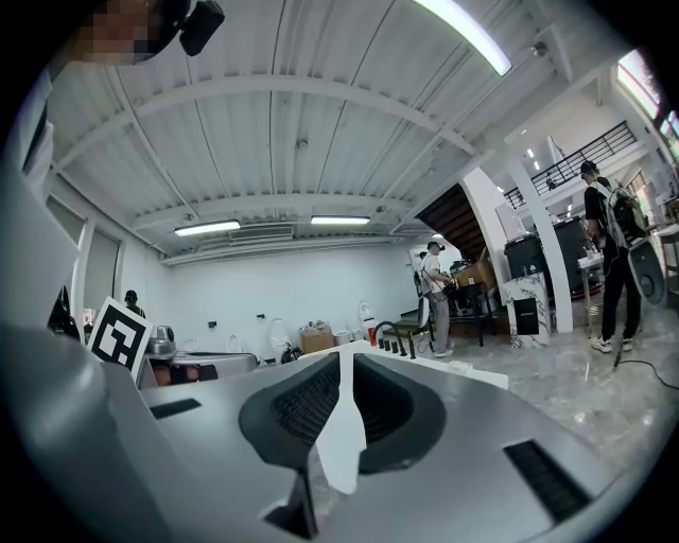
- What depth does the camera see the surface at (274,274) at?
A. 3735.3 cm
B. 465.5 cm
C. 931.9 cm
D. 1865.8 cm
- B. 465.5 cm
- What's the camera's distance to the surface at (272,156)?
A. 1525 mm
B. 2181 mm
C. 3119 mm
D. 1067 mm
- B. 2181 mm
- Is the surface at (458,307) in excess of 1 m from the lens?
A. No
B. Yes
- B. Yes
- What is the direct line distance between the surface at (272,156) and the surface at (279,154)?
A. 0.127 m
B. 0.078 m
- A. 0.127 m
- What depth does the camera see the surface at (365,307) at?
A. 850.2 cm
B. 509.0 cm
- B. 509.0 cm
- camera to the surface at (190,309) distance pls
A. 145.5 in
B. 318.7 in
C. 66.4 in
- A. 145.5 in
